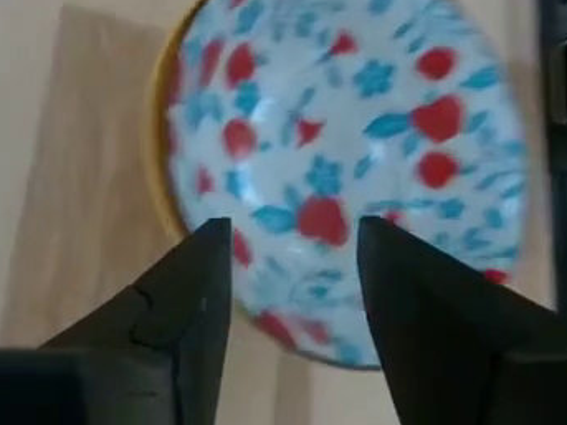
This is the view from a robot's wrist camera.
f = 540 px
The distance separating the top floral bowl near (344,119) from the fingertips is 10 cm.
